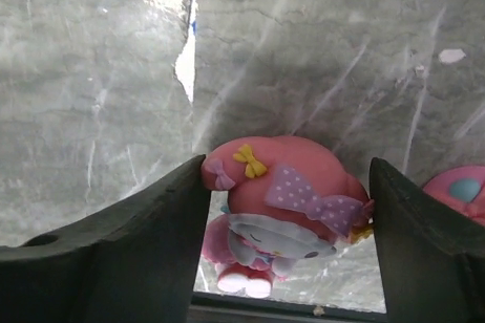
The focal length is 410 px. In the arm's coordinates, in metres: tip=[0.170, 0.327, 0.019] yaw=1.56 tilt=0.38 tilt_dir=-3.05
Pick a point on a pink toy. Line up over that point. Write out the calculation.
Pink toy: pixel (294, 200)
Spot straight below the gripper: (289, 168)
Error right in the image ≈ 0.005 m
Error up in the image ≈ 0.009 m (as if seen from straight overhead; perspective puts the point's pixel below the landing spot)
Image right, in the arm's axes = (cos(yaw), sin(yaw)) = (cos(1.56), sin(1.56)) = (0.011, 1.000)
Image up, in the arm's axes = (-sin(yaw), cos(yaw)) = (-1.000, 0.011)
Move = error right × image right + error up × image up = 0.005 × (0.011, 1.000) + 0.009 × (-1.000, 0.011) = (-0.009, 0.005) m
Target = tip + move = (0.170, 0.327) + (-0.009, 0.005) = (0.161, 0.332) m
Length of the move = √((-0.009)² + 0.005²) = 0.010 m
Lined up before moving (within 0.02 m)? 0.010 < 0.02, so yes
